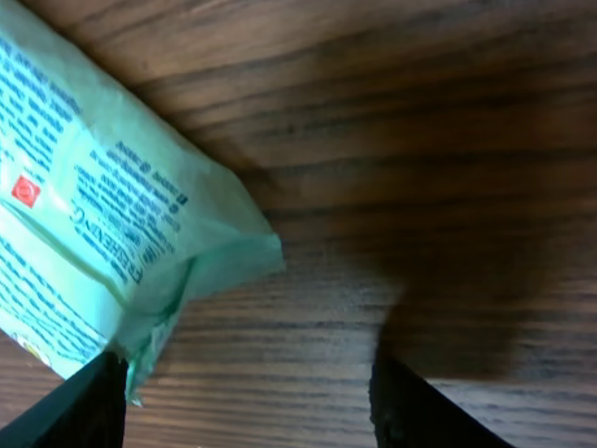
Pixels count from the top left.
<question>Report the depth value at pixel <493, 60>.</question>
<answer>The camera is 7.5 cm from pixel <493, 60>.</answer>
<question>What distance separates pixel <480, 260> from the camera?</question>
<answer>The depth is 8.8 cm.</answer>
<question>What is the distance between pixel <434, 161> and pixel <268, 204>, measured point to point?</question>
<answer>My estimate is 3.5 cm.</answer>
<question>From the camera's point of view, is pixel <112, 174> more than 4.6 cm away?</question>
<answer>Yep.</answer>
